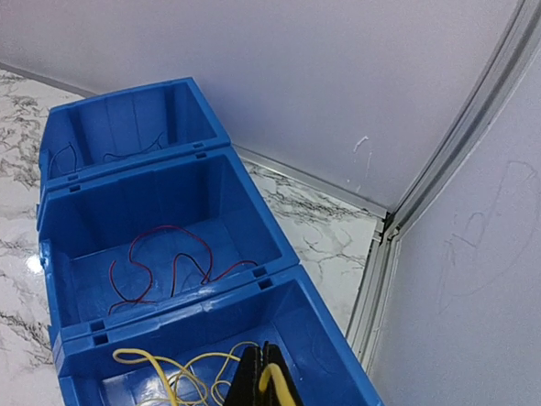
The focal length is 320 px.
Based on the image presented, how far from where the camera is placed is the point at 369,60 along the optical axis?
1.106 ft

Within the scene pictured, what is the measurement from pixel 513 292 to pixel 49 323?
1.444ft

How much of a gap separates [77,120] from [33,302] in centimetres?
24.2

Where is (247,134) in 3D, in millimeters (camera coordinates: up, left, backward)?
(109, 37, -494)

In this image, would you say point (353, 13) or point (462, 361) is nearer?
point (462, 361)

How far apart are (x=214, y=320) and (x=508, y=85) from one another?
0.375m

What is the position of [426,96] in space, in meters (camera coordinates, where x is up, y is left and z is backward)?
(0.128, -0.191, -0.337)

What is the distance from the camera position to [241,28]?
0.365 m

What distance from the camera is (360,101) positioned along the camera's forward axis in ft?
1.248

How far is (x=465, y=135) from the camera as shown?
0.326 m

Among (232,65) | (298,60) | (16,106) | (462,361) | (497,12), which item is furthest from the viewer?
(16,106)

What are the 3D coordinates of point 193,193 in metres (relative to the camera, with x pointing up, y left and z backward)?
(0.010, 0.088, -0.352)

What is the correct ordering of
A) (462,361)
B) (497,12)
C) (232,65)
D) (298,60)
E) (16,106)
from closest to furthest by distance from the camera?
(462,361), (497,12), (298,60), (232,65), (16,106)

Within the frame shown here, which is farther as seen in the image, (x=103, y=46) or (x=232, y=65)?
(x=103, y=46)

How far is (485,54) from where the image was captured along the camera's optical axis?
268 mm

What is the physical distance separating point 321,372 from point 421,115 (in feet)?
1.035

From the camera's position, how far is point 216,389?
0.275m

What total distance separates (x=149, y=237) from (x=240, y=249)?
115mm

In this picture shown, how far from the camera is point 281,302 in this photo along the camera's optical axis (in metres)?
0.286

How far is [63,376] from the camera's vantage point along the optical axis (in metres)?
0.205

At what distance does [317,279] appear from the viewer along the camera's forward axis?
37.8 cm

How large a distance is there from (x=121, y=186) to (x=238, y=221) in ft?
0.430

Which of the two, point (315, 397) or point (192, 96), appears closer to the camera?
point (315, 397)
